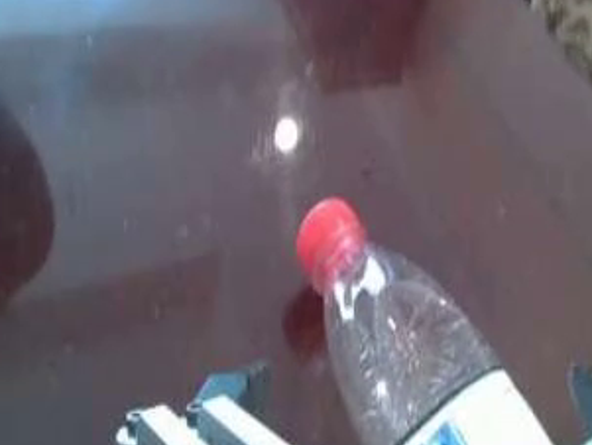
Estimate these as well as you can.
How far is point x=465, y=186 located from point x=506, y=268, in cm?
About 5.4 centimetres
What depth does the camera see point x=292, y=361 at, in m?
About 0.325 metres
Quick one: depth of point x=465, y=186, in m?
About 0.420 metres
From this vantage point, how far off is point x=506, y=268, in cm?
About 38.8 centimetres
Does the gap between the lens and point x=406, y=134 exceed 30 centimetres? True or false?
True
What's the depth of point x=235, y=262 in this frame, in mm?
About 354 millimetres
